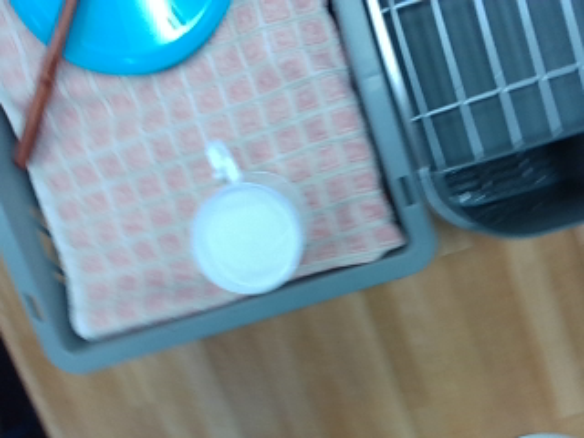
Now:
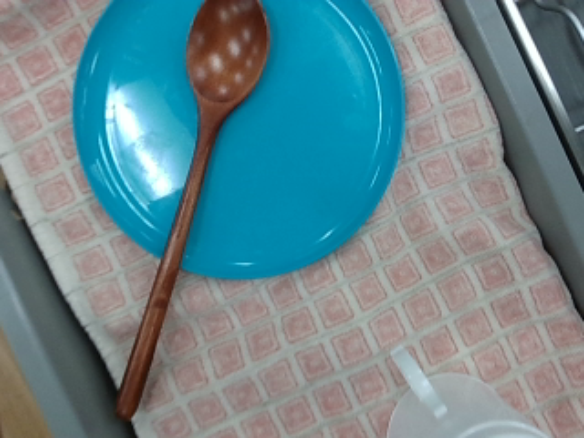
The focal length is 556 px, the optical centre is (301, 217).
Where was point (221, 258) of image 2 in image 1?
[96, 56]
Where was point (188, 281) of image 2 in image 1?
[72, 71]
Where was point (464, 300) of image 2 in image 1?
[280, 116]
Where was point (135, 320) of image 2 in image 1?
[31, 95]
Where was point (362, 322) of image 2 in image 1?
[199, 122]
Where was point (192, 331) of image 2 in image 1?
[76, 113]
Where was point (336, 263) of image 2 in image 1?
[184, 73]
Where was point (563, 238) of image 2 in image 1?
[356, 74]
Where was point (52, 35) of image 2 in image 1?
out of view
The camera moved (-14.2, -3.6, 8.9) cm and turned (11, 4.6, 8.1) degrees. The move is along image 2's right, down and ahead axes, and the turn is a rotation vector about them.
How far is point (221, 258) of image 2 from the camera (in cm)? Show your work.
Match in image 1: (96, 56)
Lens distortion: small
With the camera's turn undone = (96, 56) rotated by (-11, -4.6, -8.1) degrees = (38, 196)
Disparity in x = 38 − 221 = -183 px
Pixels from centre = 38 − 301 = -263 px
Depth = (focal length × move right − pixels from centre × move ahead) ÷ disparity = (556 × (-14.2) − (-263) × 8.9) ÷ (-183) = (-7895.2 − (-2340.7)) ÷ (-183) = -5554.5 ÷ (-183) = 30.4 cm
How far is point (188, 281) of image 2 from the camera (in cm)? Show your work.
Match in image 1: (72, 71)
Lens distortion: small
With the camera's turn undone = (72, 71) rotated by (-11, -4.6, -8.1) degrees = (14, 214)
Disparity in x = 14 − 188 = -174 px
Pixels from centre = 14 − 301 = -287 px
Depth = (focal length × move right − pixels from centre × move ahead) ÷ disparity = (556 × (-14.2) − (-287) × 8.9) ÷ (-174) = (-7895.2 − (-2554.3)) ÷ (-174) = -5340.9 ÷ (-174) = 30.7 cm
